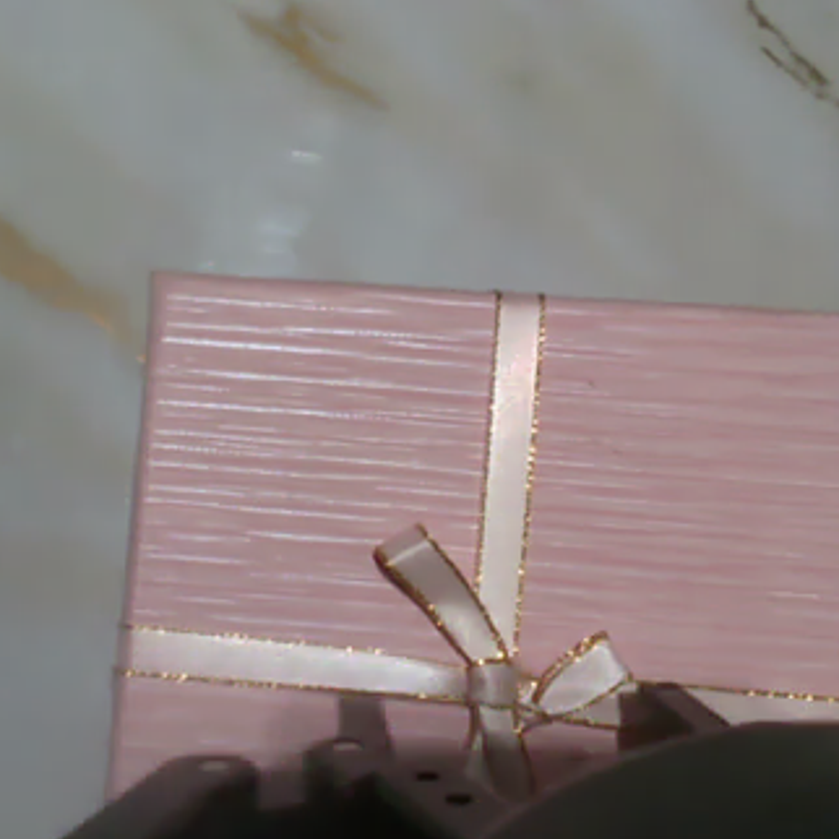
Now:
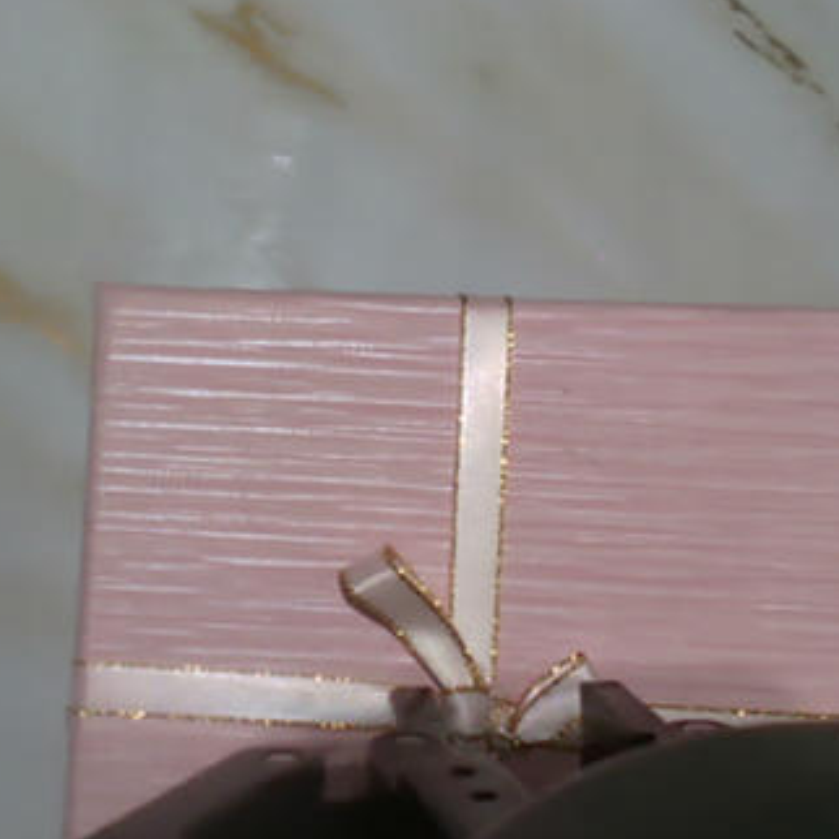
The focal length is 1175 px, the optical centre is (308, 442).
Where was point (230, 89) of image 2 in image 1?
[275, 90]
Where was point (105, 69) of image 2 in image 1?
[156, 67]
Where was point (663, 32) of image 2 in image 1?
[691, 46]
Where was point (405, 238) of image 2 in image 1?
[438, 237]
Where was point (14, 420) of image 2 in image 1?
[60, 400]
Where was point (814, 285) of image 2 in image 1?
[830, 292]
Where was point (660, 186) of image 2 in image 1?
[684, 193]
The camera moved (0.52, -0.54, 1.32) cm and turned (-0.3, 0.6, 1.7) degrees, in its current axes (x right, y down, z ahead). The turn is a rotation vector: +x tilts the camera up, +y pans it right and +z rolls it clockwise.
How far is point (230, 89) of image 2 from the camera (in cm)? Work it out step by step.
Match in image 1: (275, 90)
Lens distortion: small
With the camera's turn undone = (275, 90) rotated by (0.3, -0.6, -1.7) degrees = (252, 84)
Shift in x = 252 - 230 = 22 px
Pixels from centre = 252 - 308 = -56 px
Depth = (focal length * move right - pixels from centre * move ahead) / shift = (1175 * 0.52 - (-56) * 1.32) / 22 = (611 - (-73.92)) / 22 = 684.92 / 22 = 31.1 cm
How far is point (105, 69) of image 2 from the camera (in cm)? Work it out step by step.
Match in image 1: (156, 67)
Lens distortion: small
With the camera's turn undone = (156, 67) rotated by (0.3, -0.6, -1.7) degrees = (132, 65)
Shift in x = 132 - 105 = 27 px
Pixels from centre = 132 - 308 = -176 px
Depth = (focal length * move right - pixels from centre * move ahead) / shift = (1175 * 0.52 - (-176) * 1.32) / 27 = (611 - (-232.32)) / 27 = 843.32 / 27 = 31.2 cm
